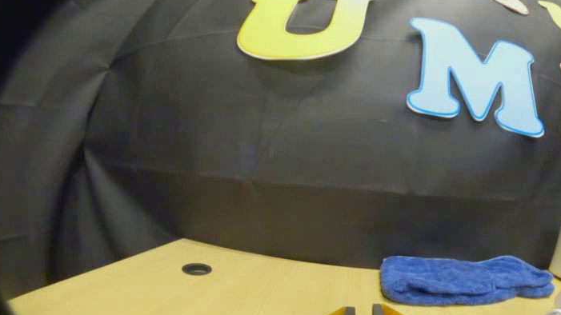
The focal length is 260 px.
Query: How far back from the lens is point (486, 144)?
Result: 43.7 centimeters.
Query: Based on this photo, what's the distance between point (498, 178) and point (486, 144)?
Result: 9.7 centimeters.
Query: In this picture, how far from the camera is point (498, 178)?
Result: 41.8 centimeters.
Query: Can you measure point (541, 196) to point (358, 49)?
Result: 62.4 centimeters.
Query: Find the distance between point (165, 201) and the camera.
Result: 61.1 centimeters.
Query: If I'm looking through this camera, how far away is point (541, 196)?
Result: 37.1 centimeters.
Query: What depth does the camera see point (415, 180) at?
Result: 47.2 centimeters.
